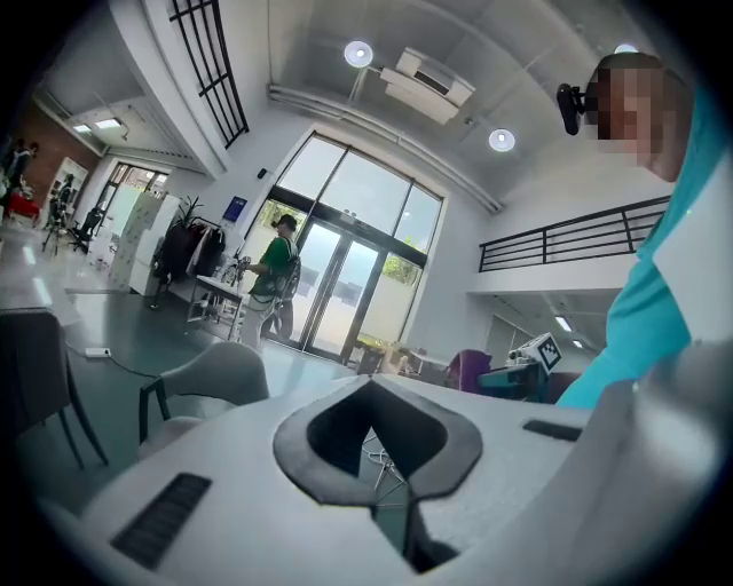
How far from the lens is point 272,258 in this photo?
1.54 meters

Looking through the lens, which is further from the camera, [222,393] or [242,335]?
[242,335]

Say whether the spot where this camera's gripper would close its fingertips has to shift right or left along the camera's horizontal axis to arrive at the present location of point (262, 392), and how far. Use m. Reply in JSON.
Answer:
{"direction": "left", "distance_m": 0.452}

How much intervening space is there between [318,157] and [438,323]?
447.0 cm

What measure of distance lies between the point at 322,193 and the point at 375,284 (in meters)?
2.13

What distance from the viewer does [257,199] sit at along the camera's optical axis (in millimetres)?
2581

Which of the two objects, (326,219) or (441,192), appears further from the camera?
(441,192)

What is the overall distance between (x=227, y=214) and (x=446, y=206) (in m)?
4.58

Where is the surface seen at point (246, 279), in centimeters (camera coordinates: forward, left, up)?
(276.5, 217.8, 19.1)

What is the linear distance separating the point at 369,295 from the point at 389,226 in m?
1.57

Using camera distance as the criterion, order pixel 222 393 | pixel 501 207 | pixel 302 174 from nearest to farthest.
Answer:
pixel 222 393
pixel 302 174
pixel 501 207

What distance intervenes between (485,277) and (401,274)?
1925 millimetres

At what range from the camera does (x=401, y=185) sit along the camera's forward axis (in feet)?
12.23

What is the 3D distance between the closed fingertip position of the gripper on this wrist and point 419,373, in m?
3.04

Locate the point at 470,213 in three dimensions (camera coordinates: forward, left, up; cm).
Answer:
(387.3, -261.8, 197.8)

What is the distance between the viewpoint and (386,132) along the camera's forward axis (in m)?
2.99

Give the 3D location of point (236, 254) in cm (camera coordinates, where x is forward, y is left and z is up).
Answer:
(239.7, 212.2, 58.0)

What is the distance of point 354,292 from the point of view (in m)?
3.35

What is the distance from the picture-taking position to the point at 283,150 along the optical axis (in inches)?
105.98

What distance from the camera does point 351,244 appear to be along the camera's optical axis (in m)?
3.35

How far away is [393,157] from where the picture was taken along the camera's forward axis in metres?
3.35

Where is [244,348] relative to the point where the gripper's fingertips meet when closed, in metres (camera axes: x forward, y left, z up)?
(0.551, 0.558, -0.206)

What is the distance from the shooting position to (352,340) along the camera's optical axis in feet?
10.80

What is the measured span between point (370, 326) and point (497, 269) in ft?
9.94

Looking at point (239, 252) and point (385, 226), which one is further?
point (385, 226)

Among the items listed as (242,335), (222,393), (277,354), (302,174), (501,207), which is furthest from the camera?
(501,207)

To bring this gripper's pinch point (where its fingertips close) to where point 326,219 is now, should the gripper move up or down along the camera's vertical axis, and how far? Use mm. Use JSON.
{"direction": "up", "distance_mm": 1442}
